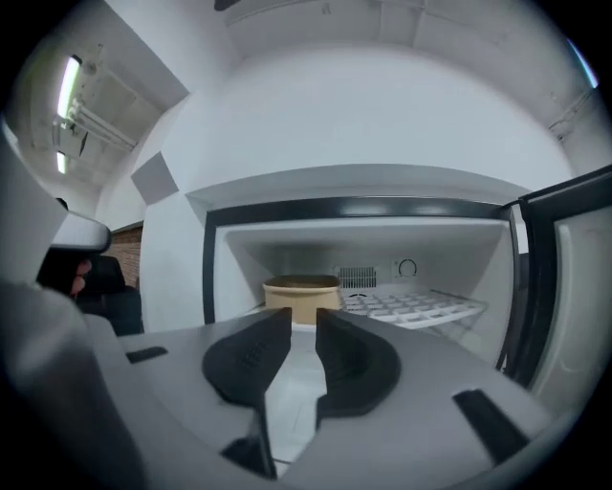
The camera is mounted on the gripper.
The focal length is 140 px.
How far is the spot at (359, 253) from me, looking through this camera? Answer: 0.313 meters
How far is the spot at (181, 304) from me, looking through this camera? Answer: 0.495 meters
How far is the spot at (320, 133) from me, looking through this camera? Answer: 0.464 meters
How far is the spot at (372, 210) from me, looking through this camera? Answer: 0.127 meters
How far is the spot at (376, 307) from me, looking through this camera? Answer: 0.218 meters
How far is the spot at (246, 243) from me, looking through this camera? Answer: 0.182 meters
